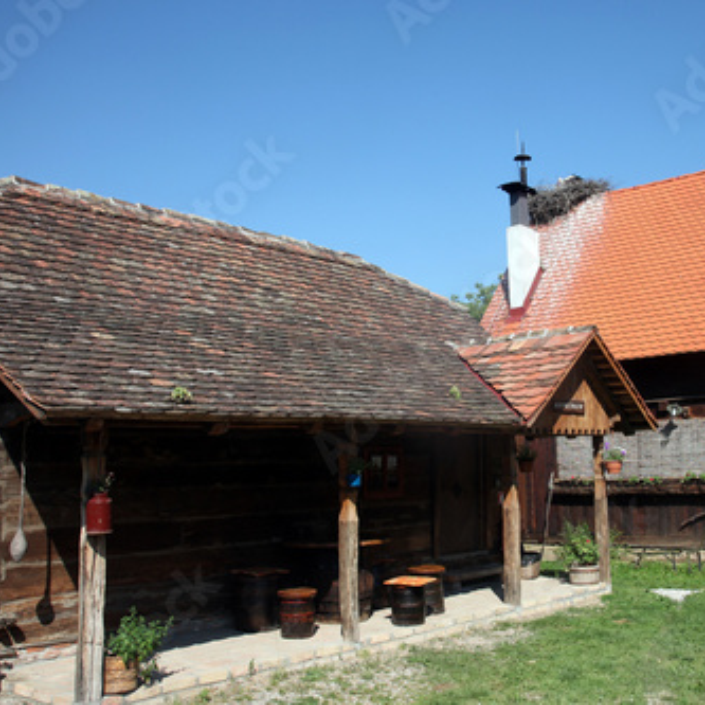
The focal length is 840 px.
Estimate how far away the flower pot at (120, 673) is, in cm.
744.1
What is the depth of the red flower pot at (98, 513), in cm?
725.8
